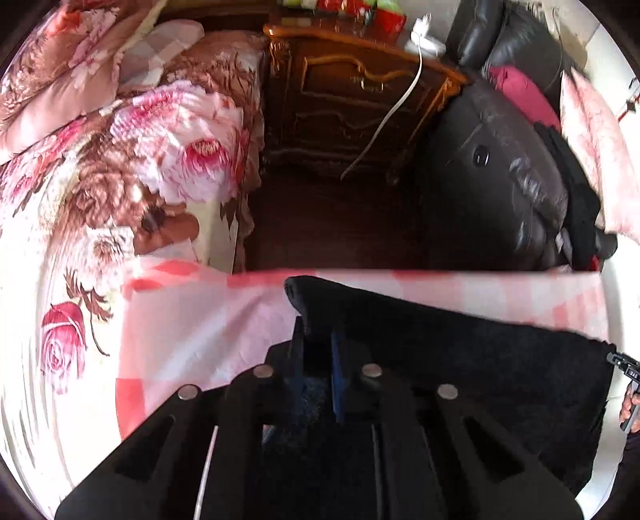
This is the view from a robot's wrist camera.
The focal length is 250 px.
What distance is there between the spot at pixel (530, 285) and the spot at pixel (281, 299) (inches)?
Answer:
10.1
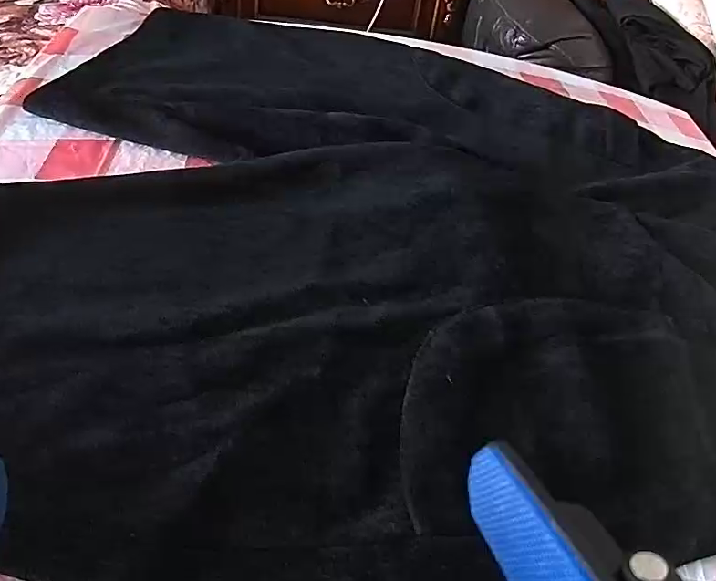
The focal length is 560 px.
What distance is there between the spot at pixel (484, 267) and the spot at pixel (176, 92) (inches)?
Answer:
12.3
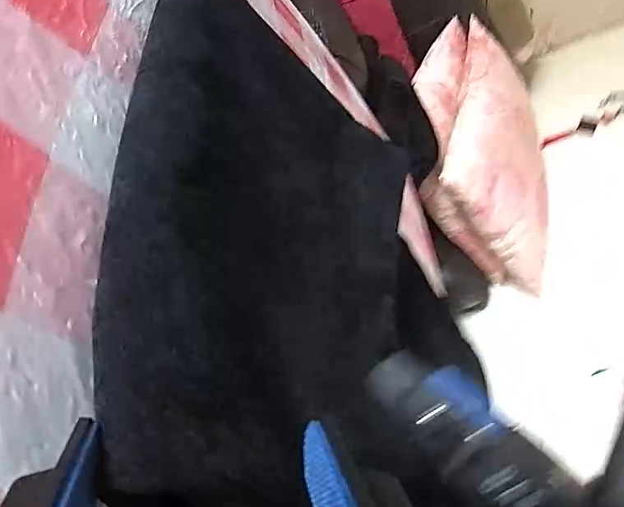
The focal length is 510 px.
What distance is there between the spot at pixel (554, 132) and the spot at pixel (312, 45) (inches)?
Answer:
51.5
